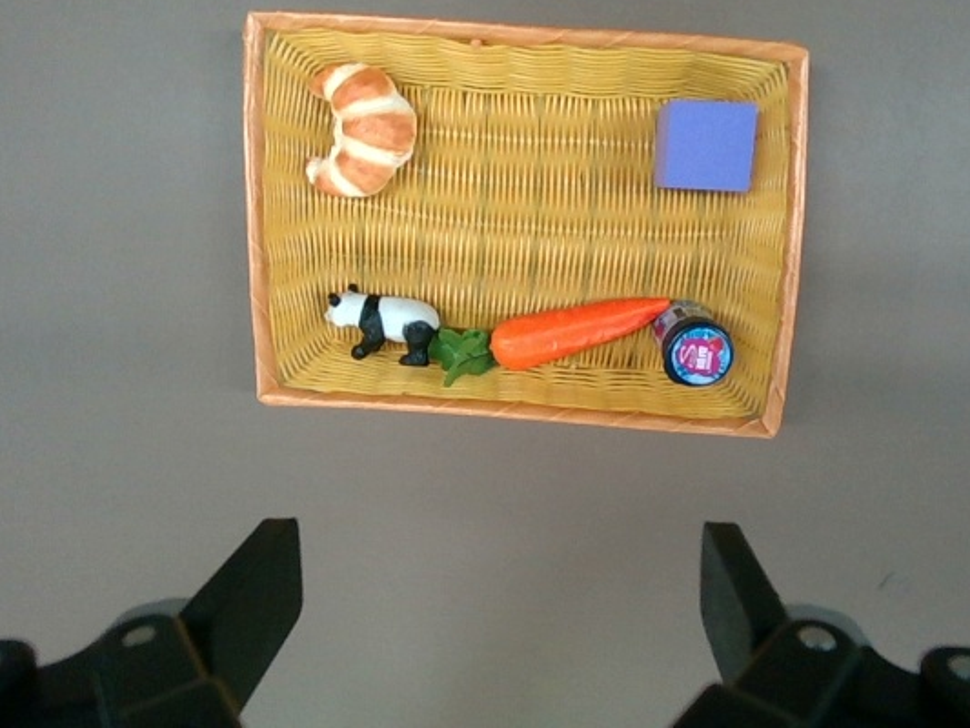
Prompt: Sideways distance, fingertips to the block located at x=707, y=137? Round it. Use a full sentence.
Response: For the fingers to line up with the block located at x=707, y=137, the hand should shift 0.12 m right.

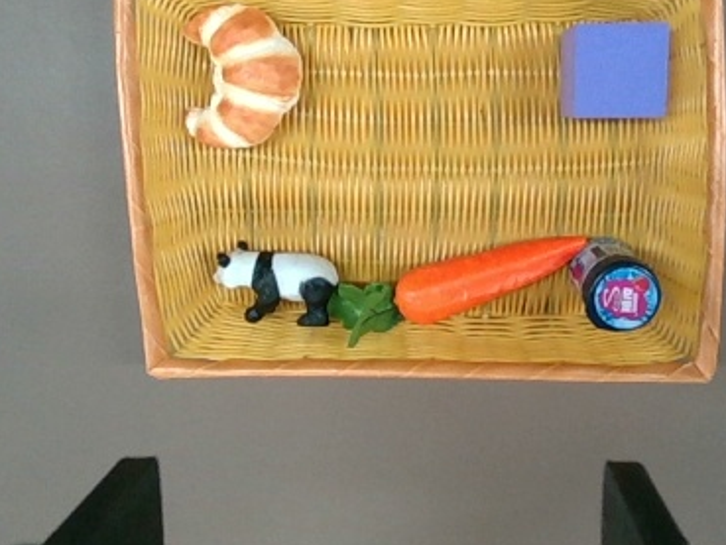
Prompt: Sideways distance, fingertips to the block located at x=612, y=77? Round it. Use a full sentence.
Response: For the fingers to line up with the block located at x=612, y=77, the hand should shift 0.13 m right.

